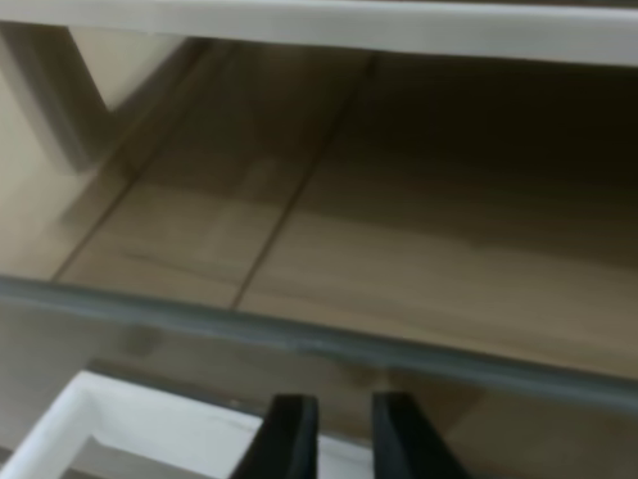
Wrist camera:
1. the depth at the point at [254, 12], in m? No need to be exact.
Along the camera's viewing axis, the point at [254, 12] is 0.17 m out.
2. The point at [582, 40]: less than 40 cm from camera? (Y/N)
Y
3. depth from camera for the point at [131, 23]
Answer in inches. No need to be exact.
From where the picture was taken, the point at [131, 23] is about 7 in away.
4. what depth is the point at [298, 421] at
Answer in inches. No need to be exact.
Looking through the camera, the point at [298, 421] is about 4 in away.
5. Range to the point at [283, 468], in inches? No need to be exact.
The range from the camera to the point at [283, 468] is 4 in.
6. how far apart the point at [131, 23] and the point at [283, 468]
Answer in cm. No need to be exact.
A string stretched from the point at [131, 23] to the point at [283, 468] would measure 13 cm.
